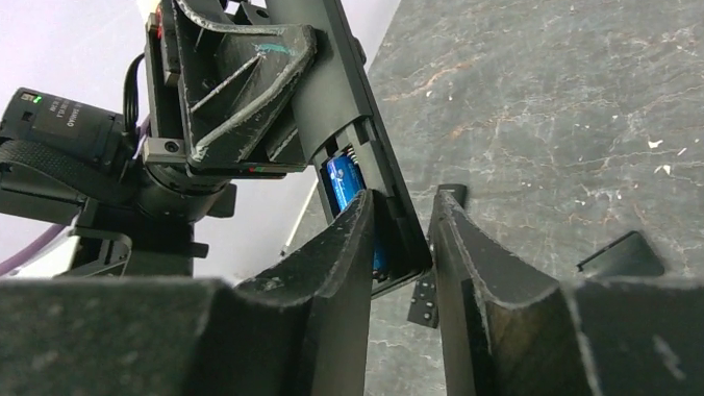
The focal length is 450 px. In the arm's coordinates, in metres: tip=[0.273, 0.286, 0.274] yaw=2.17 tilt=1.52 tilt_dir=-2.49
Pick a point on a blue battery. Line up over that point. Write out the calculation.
Blue battery: at (343, 181)
Spot straight below the gripper: (404, 199)
Error right in the picture: about -0.019 m
Error up in the picture: about 0.009 m
Picture right, in the arm's axes = (cos(yaw), sin(yaw)) = (cos(2.17), sin(2.17)) = (-0.564, 0.826)
Picture up, in the arm's axes = (-sin(yaw), cos(yaw)) = (-0.826, -0.564)
Move = error right * picture right + error up * picture up = -0.019 * (-0.564, 0.826) + 0.009 * (-0.826, -0.564) = (0.003, -0.021) m
Target = tip + move = (0.273, 0.286) + (0.003, -0.021) = (0.276, 0.265) m
Distance to move = sqrt(0.003^2 + (-0.021)^2) = 0.021 m
Already lined up (within 0.02 m)? 0.021 >= 0.02, so no
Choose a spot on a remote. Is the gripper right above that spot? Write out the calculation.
Remote: at (337, 79)
Spot straight below the gripper: (404, 199)
Error right in the picture: about -0.009 m
Error up in the picture: about 0.042 m
Picture right, in the arm's axes = (cos(yaw), sin(yaw)) = (cos(2.17), sin(2.17)) = (-0.564, 0.826)
Picture up, in the arm's axes = (-sin(yaw), cos(yaw)) = (-0.826, -0.564)
Move = error right * picture right + error up * picture up = -0.009 * (-0.564, 0.826) + 0.042 * (-0.826, -0.564) = (-0.030, -0.031) m
Target = tip + move = (0.273, 0.286) + (-0.030, -0.031) = (0.243, 0.255) m
Distance to move = sqrt((-0.030)^2 + (-0.031)^2) = 0.043 m
Lined up (within 0.02 m)? 0.043 >= 0.02, so no
